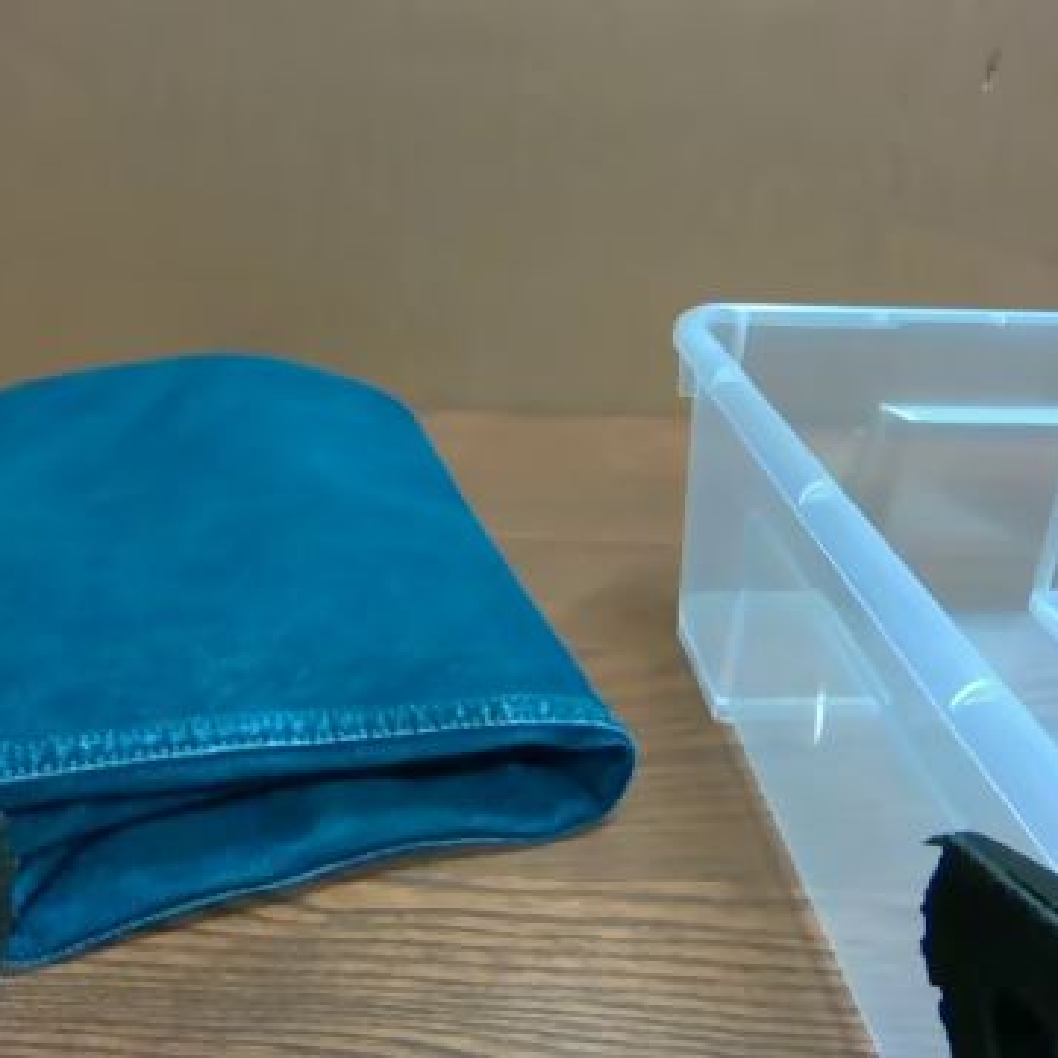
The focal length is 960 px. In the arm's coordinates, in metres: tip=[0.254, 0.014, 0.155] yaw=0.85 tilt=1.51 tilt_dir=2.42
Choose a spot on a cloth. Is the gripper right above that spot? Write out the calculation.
Cloth: at (242, 680)
Where the gripper would land: below the picture
Gap right in the picture: about -0.061 m
Gap up in the picture: about 0.158 m
Picture right, in the arm's axes = (cos(yaw), sin(yaw)) = (cos(0.85), sin(0.85)) = (0.660, 0.751)
Picture up, in the arm's axes = (-sin(yaw), cos(yaw)) = (-0.751, 0.660)
Move = gap right * picture right + gap up * picture up = -0.061 * (0.660, 0.751) + 0.158 * (-0.751, 0.660) = (-0.159, 0.058) m
Goal = tip + move = (0.254, 0.014) + (-0.159, 0.058) = (0.095, 0.072) m
Length of the move = sqrt((-0.159)^2 + 0.058^2) = 0.169 m
Lined up (within 0.02 m)? 0.169 >= 0.02, so no
